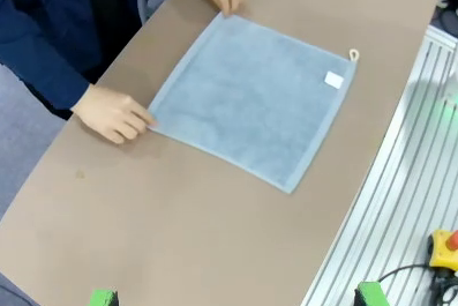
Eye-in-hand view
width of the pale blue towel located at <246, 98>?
13.7 inches.
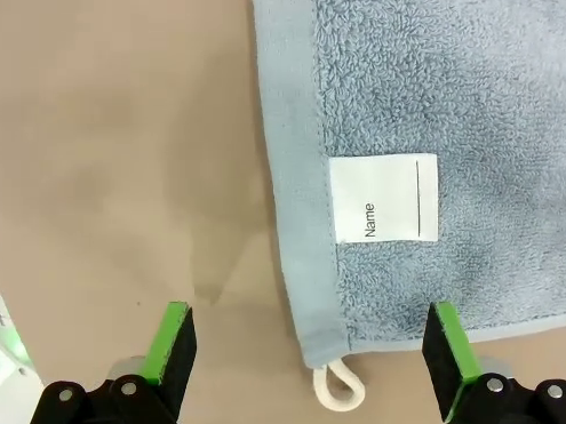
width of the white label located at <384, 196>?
1.4 inches.
